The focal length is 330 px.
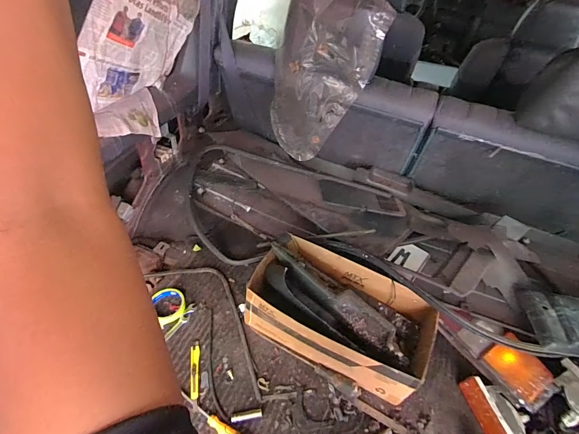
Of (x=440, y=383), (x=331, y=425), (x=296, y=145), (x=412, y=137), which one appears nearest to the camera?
(x=331, y=425)

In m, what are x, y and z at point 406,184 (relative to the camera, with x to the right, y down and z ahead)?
(0.373, -0.102, 1.061)

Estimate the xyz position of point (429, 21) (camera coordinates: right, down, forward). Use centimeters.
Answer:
(87.5, -122.2, 208.8)

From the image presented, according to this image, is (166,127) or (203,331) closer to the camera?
(203,331)

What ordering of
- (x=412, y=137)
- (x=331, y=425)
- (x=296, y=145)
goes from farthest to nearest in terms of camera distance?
(x=296, y=145)
(x=412, y=137)
(x=331, y=425)

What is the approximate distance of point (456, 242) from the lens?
0.919 m

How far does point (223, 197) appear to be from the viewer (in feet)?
3.434

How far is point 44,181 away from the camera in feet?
0.576

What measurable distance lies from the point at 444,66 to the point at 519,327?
6.512ft

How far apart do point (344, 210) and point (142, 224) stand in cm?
61.7

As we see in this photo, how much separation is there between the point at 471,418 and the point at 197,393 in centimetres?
60.8

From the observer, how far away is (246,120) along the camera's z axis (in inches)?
46.78

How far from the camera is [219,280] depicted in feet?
3.057

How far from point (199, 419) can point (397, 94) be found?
0.887 metres

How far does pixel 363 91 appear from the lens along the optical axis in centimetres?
87.1

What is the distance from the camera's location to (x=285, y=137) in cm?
101.4

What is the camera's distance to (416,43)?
65.86 inches

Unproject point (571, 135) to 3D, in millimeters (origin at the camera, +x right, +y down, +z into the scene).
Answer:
(622, -180, 738)

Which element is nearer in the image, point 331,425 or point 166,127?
point 331,425

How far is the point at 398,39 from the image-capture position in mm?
1666

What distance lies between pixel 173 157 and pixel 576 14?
5.016ft

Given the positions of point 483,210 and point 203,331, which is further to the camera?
point 483,210

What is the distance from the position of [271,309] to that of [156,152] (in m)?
0.619
